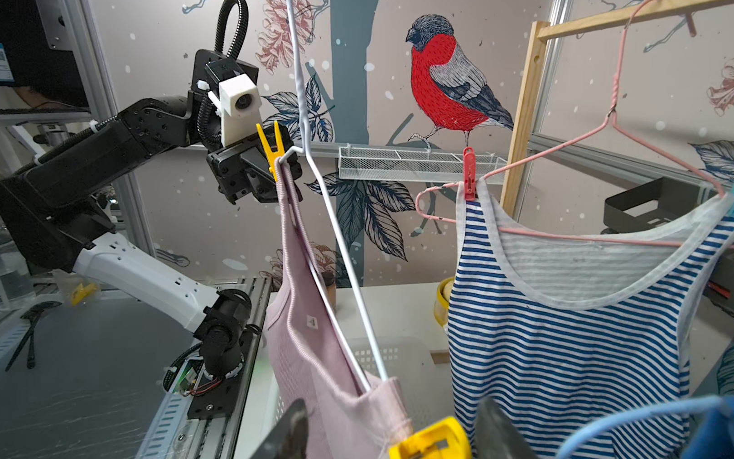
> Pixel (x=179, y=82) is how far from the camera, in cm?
71.2 centimeters
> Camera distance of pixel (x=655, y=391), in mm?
348 millimeters
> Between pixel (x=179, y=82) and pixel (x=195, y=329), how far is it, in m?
0.501 meters
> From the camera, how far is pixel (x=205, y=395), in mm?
568 millimeters
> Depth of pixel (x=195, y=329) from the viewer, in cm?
55.1 centimeters
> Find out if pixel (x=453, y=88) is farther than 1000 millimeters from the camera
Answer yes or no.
no
